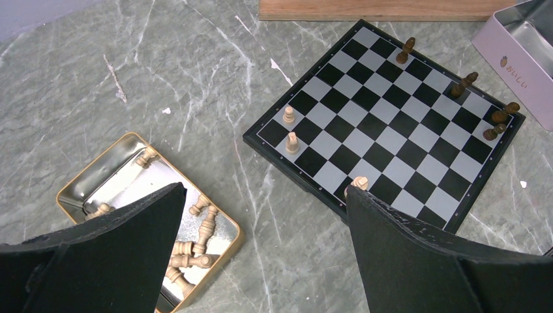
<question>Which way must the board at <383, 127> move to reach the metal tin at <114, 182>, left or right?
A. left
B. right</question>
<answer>A</answer>
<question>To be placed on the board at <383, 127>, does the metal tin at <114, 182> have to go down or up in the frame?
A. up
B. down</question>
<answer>A</answer>
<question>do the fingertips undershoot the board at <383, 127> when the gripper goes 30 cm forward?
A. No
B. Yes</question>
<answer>A</answer>
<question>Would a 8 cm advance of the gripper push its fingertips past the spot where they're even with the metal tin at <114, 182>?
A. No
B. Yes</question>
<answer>A</answer>
